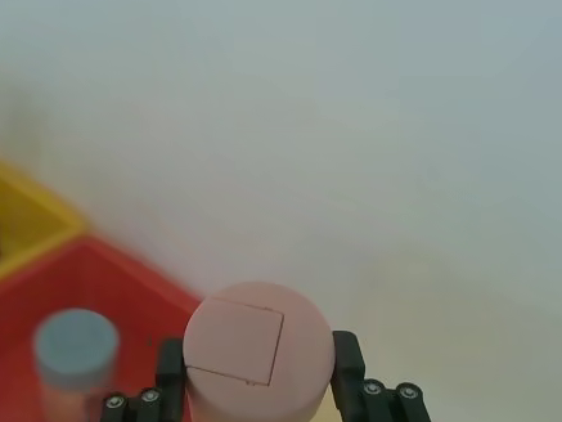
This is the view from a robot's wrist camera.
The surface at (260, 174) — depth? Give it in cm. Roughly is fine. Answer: 33 cm
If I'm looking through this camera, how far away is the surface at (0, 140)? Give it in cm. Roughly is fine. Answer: 45 cm
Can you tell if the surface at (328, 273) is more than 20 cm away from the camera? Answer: Yes
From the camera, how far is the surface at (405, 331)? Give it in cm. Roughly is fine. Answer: 31 cm
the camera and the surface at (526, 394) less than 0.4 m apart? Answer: Yes
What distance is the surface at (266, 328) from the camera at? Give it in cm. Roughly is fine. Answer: 16 cm
